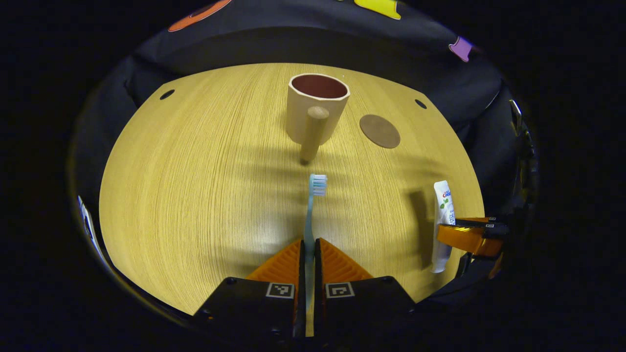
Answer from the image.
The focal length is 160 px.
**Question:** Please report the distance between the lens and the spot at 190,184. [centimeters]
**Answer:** 19.0

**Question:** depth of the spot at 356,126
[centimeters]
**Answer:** 27.9

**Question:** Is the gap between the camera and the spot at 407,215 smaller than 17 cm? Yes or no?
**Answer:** no

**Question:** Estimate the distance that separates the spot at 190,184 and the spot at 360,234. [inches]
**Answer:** 10.6

